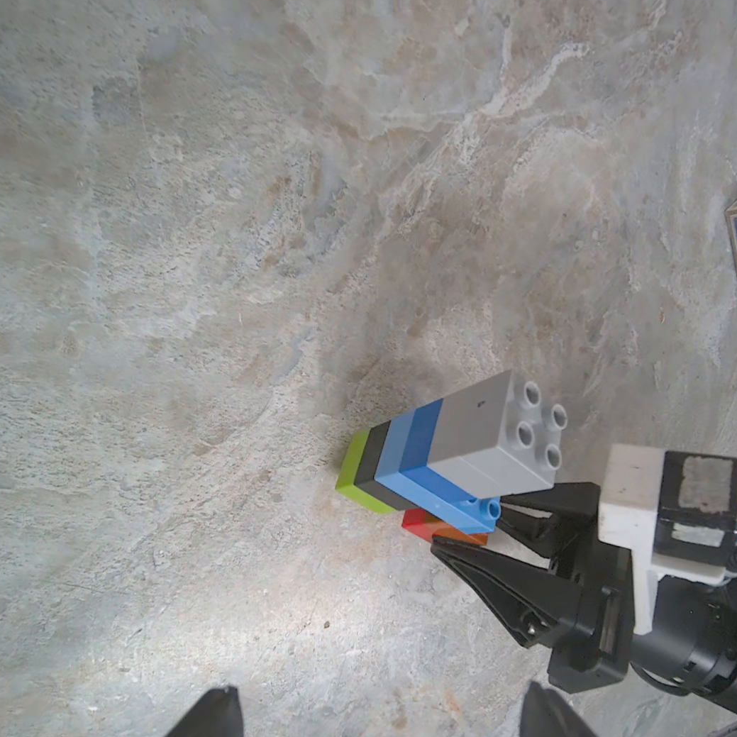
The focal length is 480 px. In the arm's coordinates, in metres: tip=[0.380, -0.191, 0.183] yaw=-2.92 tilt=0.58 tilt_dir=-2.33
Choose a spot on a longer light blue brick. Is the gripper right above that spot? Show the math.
Longer light blue brick: pixel (429, 491)
Where the gripper would land: (227, 495)
Gap right in the image ≈ 0.078 m
Gap up in the image ≈ 0.006 m
Image right, in the arm's axes = (cos(yaw), sin(yaw)) = (cos(-2.92), sin(-2.92)) = (-0.976, -0.220)
Image up, in the arm's axes = (-sin(yaw), cos(yaw)) = (0.220, -0.976)
Move = gap right × image right + gap up × image up = 0.078 × (-0.976, -0.220) + 0.006 × (0.220, -0.976) = (-0.075, -0.023) m
New position = tip + move = (0.380, -0.191) + (-0.075, -0.023) = (0.305, -0.214) m
Distance to move = √((-0.075)² + (-0.023)²) = 0.078 m
Lined up (within 0.02 m)? 0.078 ≥ 0.02, so no
